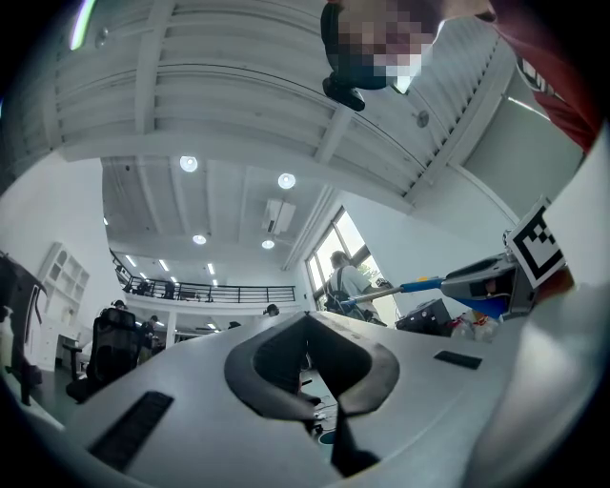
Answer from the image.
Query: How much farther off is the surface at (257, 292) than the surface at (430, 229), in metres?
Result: 4.81 m
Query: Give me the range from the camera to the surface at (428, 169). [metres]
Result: 2.15 m
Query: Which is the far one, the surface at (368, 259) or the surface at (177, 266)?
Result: the surface at (177, 266)
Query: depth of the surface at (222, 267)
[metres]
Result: 6.84 m
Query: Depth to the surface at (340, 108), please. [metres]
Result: 1.24 m
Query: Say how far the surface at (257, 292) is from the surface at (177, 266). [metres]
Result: 4.29 m
